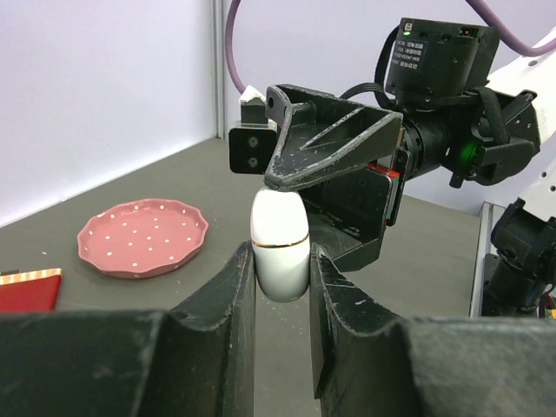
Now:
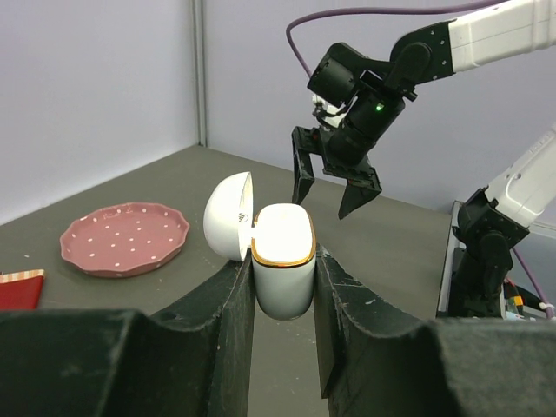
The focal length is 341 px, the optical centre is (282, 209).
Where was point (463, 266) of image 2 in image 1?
[497, 275]
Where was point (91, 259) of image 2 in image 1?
[108, 258]
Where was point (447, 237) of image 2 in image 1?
[477, 242]
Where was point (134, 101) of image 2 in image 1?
[152, 93]
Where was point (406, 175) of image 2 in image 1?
[432, 174]
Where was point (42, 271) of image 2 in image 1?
[59, 270]
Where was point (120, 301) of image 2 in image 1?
[138, 303]
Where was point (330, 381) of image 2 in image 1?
on the gripper
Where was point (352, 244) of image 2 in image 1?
hidden
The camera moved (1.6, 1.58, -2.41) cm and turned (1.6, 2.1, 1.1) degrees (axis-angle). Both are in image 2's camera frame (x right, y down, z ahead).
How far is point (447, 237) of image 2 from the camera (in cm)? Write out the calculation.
Same point in image 1: (477, 242)
Lens distortion: small
Without the rotation = (477, 242) rotated by (-1.6, -2.1, -1.1) degrees = (462, 247)
Shift in x = 462 - 447 = 15 px
Pixels from centre = 462 - 282 = 180 px
Depth = (focal length * move right - pixels from centre * move ahead) / shift = (341 * 1.6 - 180 * (-2.41)) / 15 = (545.6 - (-433.8)) / 15 = 979.4 / 15 = 65.3 cm
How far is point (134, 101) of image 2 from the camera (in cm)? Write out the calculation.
Same point in image 1: (152, 93)
Lens distortion: small
Without the rotation = (152, 93) rotated by (-1.6, -2.1, -1.1) degrees = (137, 105)
Shift in y = 105 - 101 = 4 px, too small to triangulate
Depth: about 79.1 cm
